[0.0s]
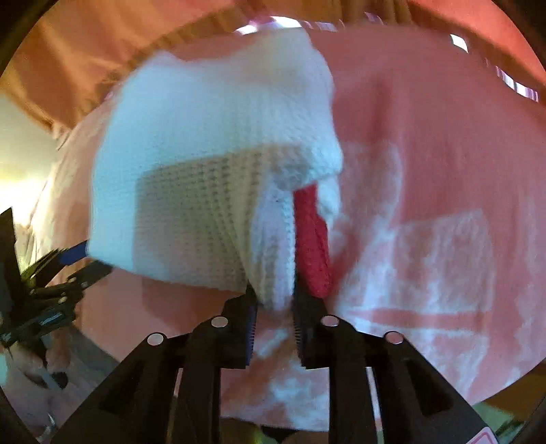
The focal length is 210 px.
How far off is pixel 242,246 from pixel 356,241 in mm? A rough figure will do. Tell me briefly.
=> Approximately 74 mm.
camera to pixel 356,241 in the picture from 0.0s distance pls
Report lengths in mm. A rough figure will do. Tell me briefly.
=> About 123 mm.
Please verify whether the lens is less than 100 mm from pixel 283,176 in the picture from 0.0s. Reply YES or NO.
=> YES
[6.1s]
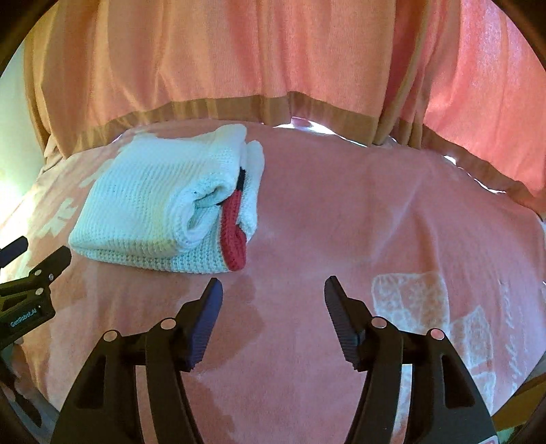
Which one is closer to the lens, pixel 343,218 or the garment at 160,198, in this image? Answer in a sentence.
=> The garment at 160,198 is nearer the lens.
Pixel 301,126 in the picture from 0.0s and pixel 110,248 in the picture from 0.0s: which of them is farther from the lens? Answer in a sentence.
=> Pixel 110,248 in the picture from 0.0s sits farther back.
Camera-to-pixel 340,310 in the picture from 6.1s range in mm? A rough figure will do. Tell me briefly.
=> Somewhere near 87 mm.
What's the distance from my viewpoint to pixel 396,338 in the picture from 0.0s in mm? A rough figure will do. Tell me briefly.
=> Looks like 59 mm.
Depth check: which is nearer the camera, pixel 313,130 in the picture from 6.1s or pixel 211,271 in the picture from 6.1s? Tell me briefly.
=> Pixel 211,271 in the picture from 6.1s, it seems.
